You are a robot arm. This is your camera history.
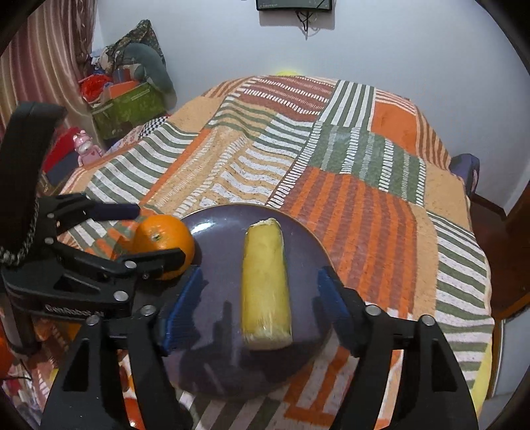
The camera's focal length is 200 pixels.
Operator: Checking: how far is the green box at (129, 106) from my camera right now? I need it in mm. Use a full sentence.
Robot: In this image, the depth of the green box at (129, 106) is roughly 1026 millimeters.
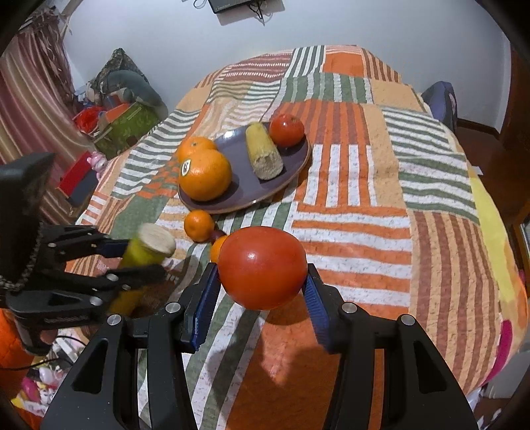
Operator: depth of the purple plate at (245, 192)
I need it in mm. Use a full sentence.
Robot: From the lens, the purple plate at (245, 192) is about 248 millimeters away.
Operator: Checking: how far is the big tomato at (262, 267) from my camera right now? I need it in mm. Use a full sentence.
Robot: From where the picture was taken, the big tomato at (262, 267) is about 92 millimeters away.
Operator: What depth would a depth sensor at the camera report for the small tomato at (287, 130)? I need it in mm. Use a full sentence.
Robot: In camera coordinates, the small tomato at (287, 130) has a depth of 242 millimeters.
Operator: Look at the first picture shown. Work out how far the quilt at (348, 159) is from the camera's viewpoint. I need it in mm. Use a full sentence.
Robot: Seen from the camera, the quilt at (348, 159) lies at a depth of 298 millimeters.
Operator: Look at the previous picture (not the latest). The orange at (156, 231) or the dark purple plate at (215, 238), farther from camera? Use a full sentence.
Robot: Out of the orange at (156, 231) and the dark purple plate at (215, 238), the one further from the camera is the dark purple plate.
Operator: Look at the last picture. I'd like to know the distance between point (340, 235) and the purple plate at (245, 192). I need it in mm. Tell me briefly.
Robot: Point (340, 235) and the purple plate at (245, 192) are 128 millimeters apart.
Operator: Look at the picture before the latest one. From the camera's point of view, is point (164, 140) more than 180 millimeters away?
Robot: Yes
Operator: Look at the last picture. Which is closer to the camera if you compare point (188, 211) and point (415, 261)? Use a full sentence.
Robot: For point (188, 211) versus point (415, 261), closer to the camera is point (415, 261).
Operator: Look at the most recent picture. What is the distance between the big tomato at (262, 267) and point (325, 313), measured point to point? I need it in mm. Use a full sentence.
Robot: In the real scene, the big tomato at (262, 267) and point (325, 313) are separated by 35 millimeters, point to point.
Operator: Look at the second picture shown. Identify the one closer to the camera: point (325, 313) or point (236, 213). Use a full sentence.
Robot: Comparing point (325, 313) and point (236, 213), the smaller distance from the camera belongs to point (325, 313).
